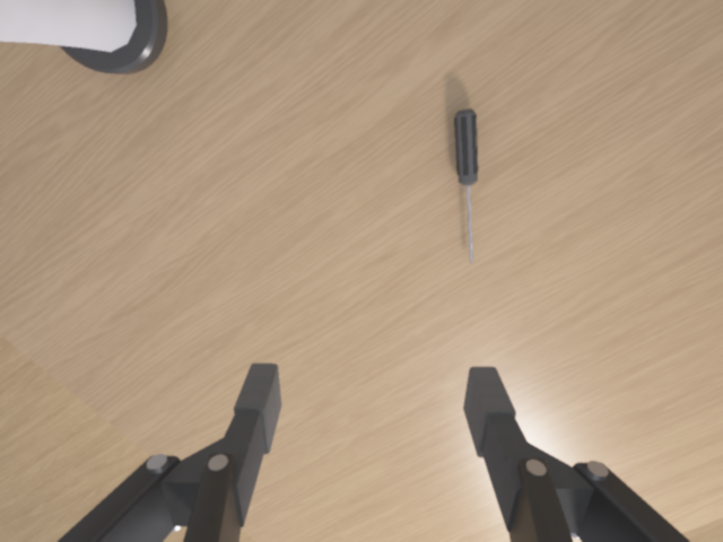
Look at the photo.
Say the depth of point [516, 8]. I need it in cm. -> 32.3 centimetres
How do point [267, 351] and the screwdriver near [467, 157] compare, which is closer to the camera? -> the screwdriver near [467, 157]
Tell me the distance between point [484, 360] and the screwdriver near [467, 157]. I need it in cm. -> 23.1 centimetres
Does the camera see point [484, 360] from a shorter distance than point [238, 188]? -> no
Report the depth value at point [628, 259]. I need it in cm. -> 40.9 centimetres
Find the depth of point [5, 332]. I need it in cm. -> 44.1 centimetres
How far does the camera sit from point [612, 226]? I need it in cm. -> 39.5 centimetres
